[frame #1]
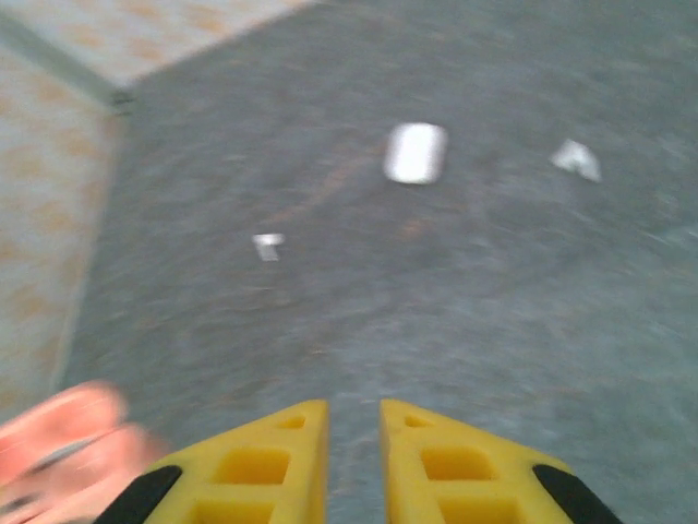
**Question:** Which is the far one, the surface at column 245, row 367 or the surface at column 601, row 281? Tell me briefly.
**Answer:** Looks like the surface at column 245, row 367.

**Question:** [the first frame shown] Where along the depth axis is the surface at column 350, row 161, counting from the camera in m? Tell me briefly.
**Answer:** Depth: 0.460 m.

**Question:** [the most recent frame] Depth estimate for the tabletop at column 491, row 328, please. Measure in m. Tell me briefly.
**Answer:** About 0.341 m.

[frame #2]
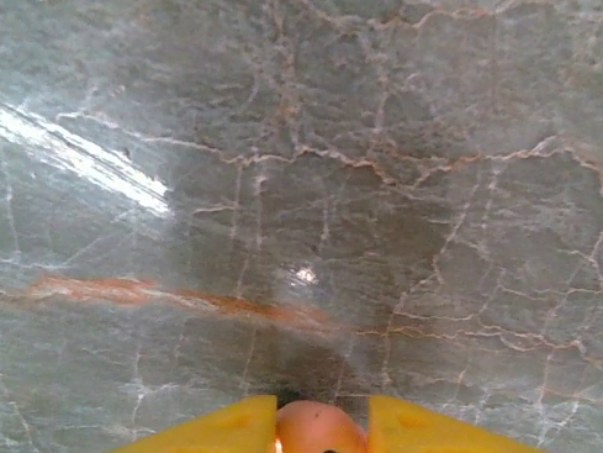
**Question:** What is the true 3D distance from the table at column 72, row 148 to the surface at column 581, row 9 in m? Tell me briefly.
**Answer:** About 0.075 m apart.

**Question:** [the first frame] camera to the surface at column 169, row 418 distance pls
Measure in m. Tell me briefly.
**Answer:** It's about 0.486 m away.

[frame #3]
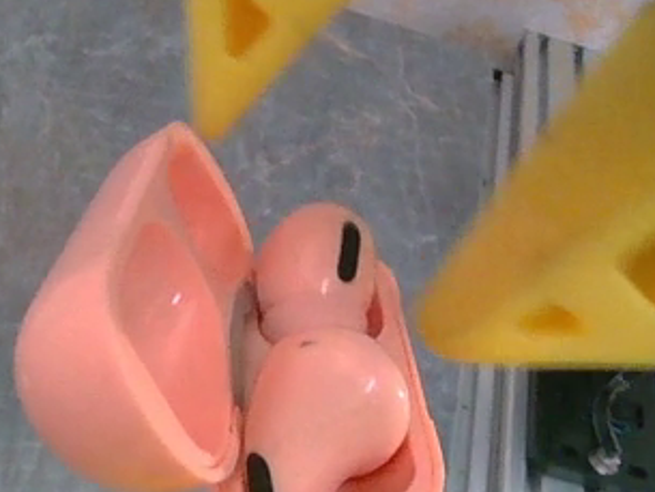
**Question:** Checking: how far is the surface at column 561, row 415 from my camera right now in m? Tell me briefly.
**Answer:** Approximately 0.422 m.

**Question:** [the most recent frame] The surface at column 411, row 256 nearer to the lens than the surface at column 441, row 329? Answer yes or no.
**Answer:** no

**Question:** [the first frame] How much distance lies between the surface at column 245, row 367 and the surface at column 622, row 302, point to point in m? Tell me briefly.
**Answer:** It comes to 0.351 m.

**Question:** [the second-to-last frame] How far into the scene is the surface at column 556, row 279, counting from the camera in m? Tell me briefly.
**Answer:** Depth: 0.085 m.

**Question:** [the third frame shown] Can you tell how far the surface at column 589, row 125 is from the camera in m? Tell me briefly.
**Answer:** It's about 0.108 m away.

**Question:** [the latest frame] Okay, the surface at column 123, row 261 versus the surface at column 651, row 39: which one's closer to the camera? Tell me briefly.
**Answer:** The surface at column 123, row 261 is the nearer one.

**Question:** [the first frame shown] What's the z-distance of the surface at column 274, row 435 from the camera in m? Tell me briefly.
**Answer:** It's roughly 0.073 m from the lens.

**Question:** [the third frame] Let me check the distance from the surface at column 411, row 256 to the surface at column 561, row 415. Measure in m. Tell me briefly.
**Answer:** I'd say 0.123 m.

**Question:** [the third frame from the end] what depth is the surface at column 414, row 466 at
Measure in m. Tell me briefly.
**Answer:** Approximately 0.064 m.

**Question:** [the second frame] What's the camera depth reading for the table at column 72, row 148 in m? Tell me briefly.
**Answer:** Maybe 0.074 m.

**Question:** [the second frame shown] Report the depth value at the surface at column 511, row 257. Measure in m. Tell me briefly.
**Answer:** It's 0.083 m away.

